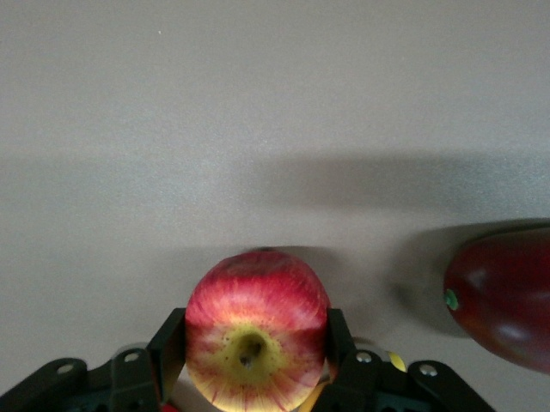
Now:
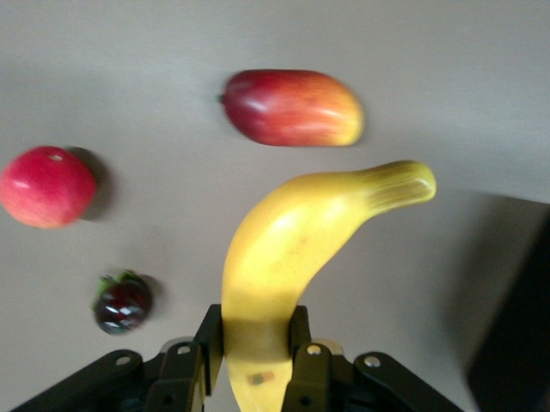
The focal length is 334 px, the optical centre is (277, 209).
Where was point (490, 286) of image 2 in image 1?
out of view
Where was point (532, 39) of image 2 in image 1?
out of view
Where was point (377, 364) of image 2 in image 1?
on the gripper
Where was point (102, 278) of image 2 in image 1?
out of view
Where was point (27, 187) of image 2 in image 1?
out of view
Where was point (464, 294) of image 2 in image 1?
out of view
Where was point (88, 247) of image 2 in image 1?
out of view
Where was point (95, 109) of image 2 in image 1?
hidden
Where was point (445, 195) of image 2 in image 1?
out of view
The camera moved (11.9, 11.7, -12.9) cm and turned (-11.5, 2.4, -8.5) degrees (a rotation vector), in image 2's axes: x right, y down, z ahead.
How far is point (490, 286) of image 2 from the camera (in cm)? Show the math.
In image 1: out of view, so can't triangulate
Estimated depth ~ 35.0 cm
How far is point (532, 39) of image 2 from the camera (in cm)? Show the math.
In image 1: out of view, so can't triangulate
Estimated depth ~ 28.5 cm
